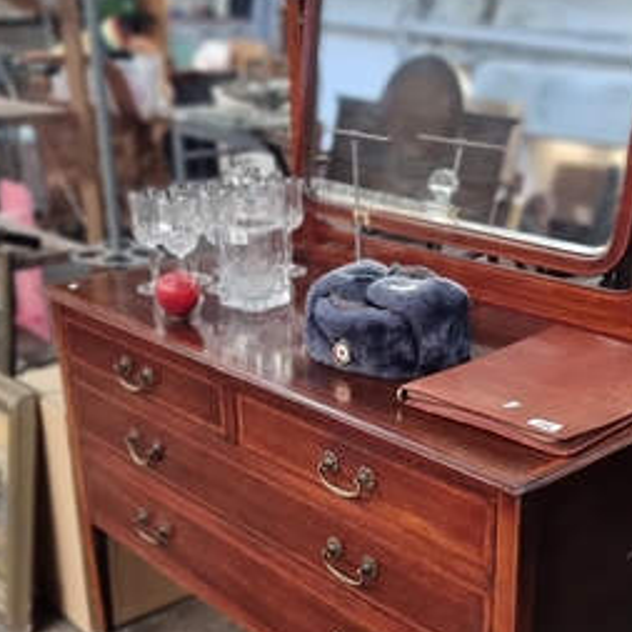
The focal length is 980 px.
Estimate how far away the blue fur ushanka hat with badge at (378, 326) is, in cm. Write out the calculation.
Edge pixels: (305, 321), (471, 321)
Physical size ≈ 23.0 cm
Size in the image = 471 - 305 = 166 px
Depth = focal length * physical size / size in the image = 980 * 23.0 / 166 = 135.8 cm
